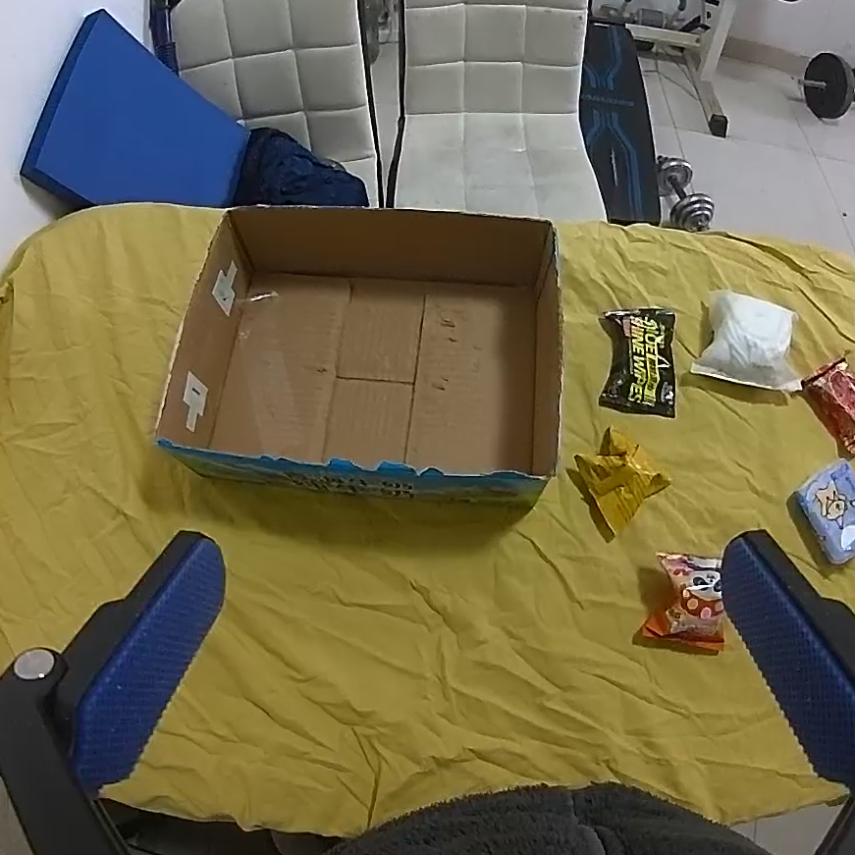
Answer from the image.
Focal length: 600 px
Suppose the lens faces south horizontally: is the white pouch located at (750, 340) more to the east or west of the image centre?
west
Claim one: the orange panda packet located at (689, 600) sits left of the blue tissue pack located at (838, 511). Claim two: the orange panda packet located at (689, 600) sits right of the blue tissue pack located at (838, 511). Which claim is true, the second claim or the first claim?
the first claim
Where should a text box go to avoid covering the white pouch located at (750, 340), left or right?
left
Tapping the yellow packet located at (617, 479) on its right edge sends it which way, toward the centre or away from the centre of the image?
toward the centre
